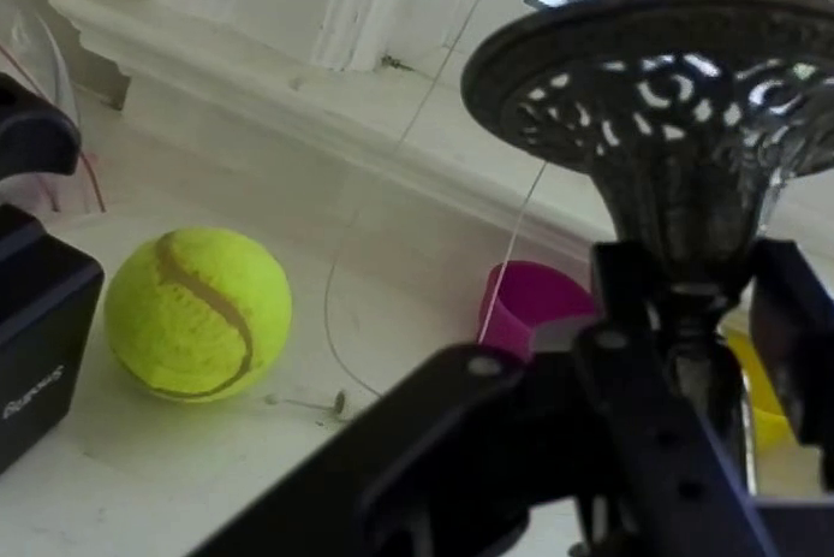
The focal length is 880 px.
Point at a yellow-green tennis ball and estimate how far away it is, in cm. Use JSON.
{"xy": [200, 314], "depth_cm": 29.9}
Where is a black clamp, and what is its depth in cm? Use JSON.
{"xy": [7, 345], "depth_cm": 23.7}
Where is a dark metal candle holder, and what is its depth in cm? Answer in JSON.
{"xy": [681, 206], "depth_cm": 15.7}
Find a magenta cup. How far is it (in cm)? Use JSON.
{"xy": [525, 301], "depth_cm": 44.6}
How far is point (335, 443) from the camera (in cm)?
10.4
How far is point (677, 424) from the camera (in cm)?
10.0
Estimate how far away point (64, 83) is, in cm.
35.9
